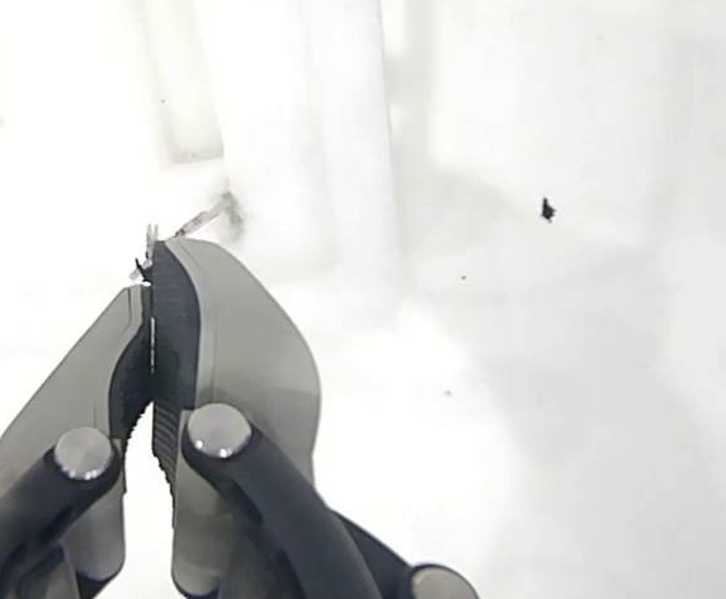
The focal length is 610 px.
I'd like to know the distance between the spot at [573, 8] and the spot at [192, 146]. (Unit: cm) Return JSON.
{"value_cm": 11.8}
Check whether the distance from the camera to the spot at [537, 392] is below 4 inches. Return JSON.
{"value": false}
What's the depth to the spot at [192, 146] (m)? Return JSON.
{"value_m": 0.189}
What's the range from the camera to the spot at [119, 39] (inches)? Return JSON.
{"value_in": 6.6}
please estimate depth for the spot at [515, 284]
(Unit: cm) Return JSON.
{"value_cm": 22.9}
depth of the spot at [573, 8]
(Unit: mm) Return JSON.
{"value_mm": 191}
